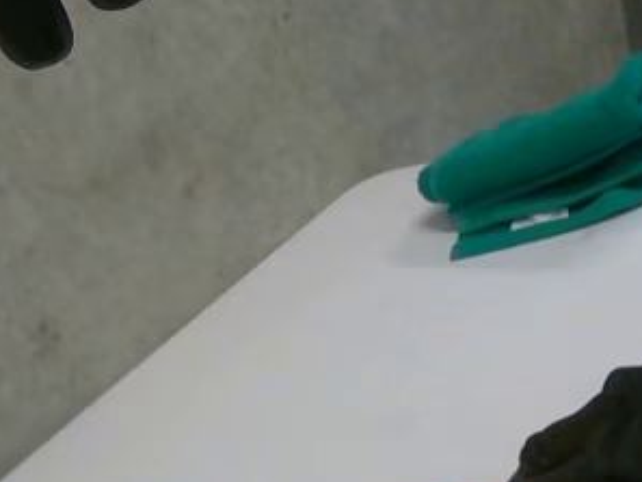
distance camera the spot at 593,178 24.5 in
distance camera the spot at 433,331 22.2 in
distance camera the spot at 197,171 33.4 in
